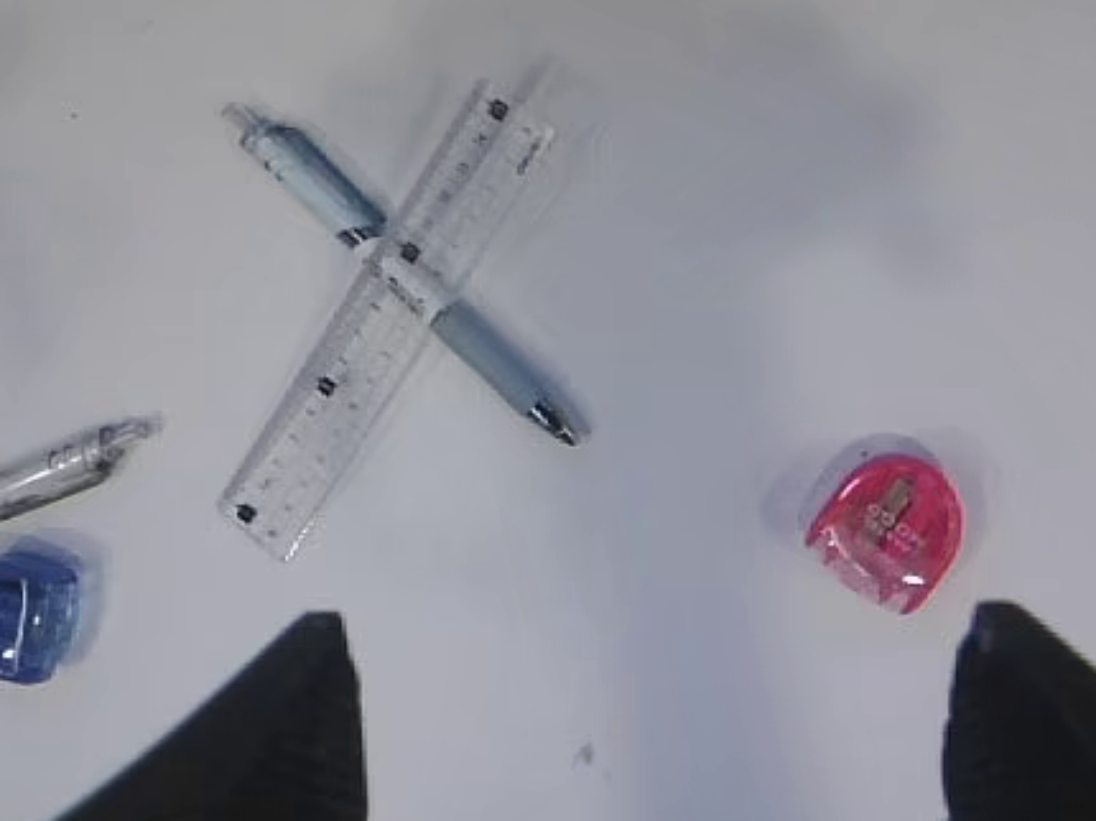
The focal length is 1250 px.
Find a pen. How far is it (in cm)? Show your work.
Position in the image: (281, 146)
Opposite edges: (238, 104), (575, 442)
Apparent span = √((575 - 238)² + (442 - 104)²) = 477 px
Real span ≈ 15.0 cm
Depth = focal length · real span / apparent span = 1250 · 15.0 / 477 = 39.3 cm
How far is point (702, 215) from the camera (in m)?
0.367
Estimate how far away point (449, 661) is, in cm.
38.3
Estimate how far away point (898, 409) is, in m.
0.357
